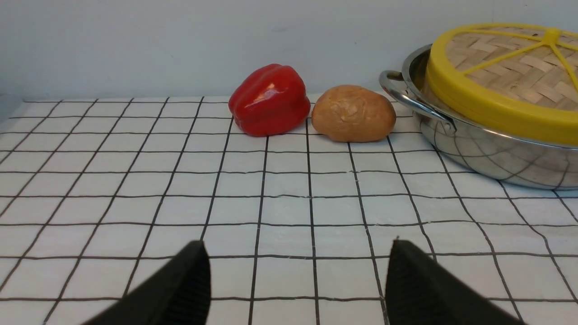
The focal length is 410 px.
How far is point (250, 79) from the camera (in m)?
0.475
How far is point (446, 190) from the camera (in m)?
0.397
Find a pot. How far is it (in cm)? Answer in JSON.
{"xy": [522, 161], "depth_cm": 37.8}
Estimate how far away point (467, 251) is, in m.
0.335
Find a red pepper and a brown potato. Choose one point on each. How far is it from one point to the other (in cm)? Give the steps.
Red pepper: at (269, 105), depth: about 45.5 cm
Brown potato: at (354, 116), depth: about 43.3 cm
Difference across the image: about 9.2 cm
Depth difference = 45.5 - 43.3 = 2.2 cm
Distance = sqrt(difference across the image^2 + depth difference^2) = sqrt(9.2^2 + 2.2^2) = 9.5 cm
